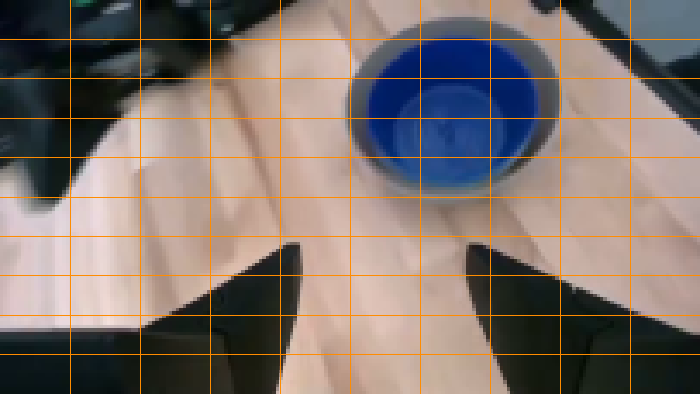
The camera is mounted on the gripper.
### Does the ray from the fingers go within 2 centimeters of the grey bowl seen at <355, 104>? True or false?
False.

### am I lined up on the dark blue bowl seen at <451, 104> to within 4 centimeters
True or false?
False.

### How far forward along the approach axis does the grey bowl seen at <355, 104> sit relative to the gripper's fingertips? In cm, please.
About 19.3 centimeters.

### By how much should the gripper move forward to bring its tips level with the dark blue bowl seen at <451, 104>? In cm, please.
About 20.8 centimeters.

